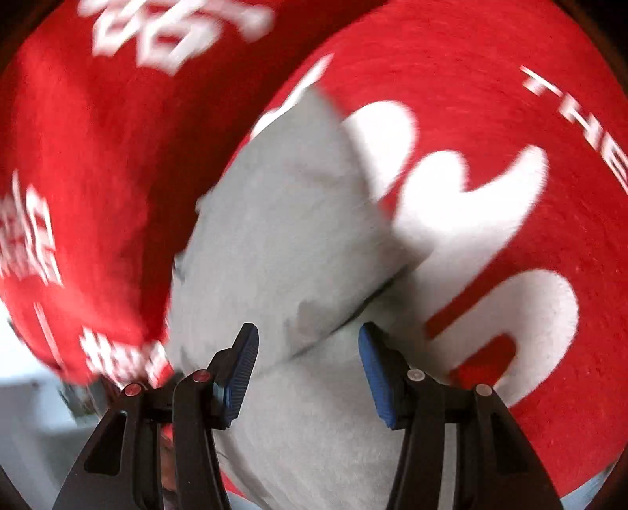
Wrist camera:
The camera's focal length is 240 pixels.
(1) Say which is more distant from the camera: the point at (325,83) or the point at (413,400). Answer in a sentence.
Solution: The point at (325,83) is the farther one.
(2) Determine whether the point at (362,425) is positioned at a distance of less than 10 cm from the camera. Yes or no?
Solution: No
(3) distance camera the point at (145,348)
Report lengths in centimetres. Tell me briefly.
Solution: 52.9 cm or so.
